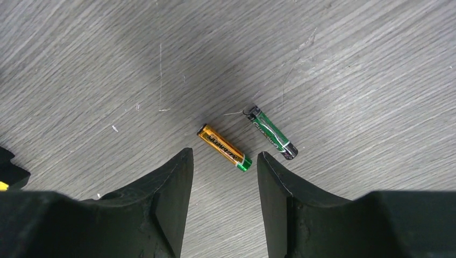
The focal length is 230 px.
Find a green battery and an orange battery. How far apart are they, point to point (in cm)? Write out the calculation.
Green battery: pixel (273, 134), depth ≈ 15.1 cm
Orange battery: pixel (224, 148), depth ≈ 16.0 cm
Difference in the image plane ≈ 3.3 cm
Depth difference = 16.0 − 15.1 = 0.9 cm
Straight-line distance = √(difference in the image plane² + depth difference²) = √(3.3² + 0.9²) = 3.4 cm
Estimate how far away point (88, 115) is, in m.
0.167
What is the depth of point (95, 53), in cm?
15.3
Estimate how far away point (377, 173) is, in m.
0.165
